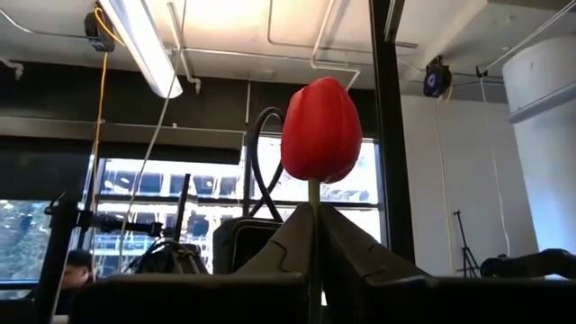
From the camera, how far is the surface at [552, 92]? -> Approximately 2.48 meters.
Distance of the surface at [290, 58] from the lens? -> 2.83 meters.
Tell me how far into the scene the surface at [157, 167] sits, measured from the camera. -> It's 2.86 meters away.
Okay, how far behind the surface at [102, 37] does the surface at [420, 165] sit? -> My estimate is 0.62 meters.
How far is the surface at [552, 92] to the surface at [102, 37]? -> Straight line: 3.87 meters.
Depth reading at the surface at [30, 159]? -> The surface at [30, 159] sits about 2.57 meters away.
